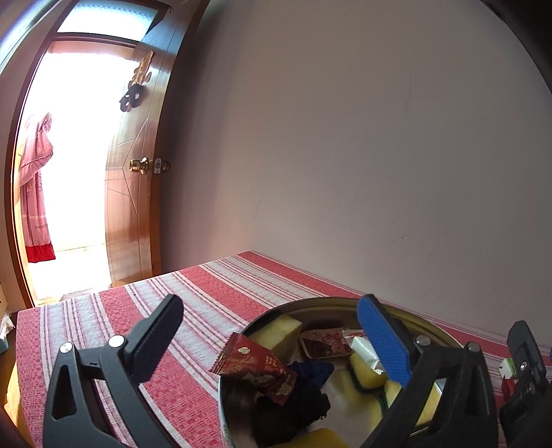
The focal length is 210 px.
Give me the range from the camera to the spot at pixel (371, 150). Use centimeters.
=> That's 37.0 cm.
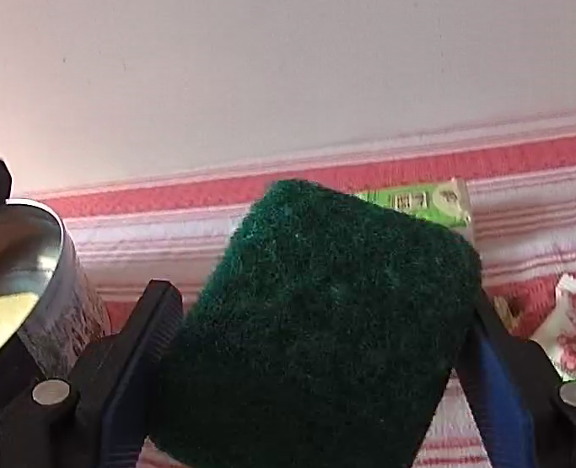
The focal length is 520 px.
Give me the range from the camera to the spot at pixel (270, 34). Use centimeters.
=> That's 43.0 cm.
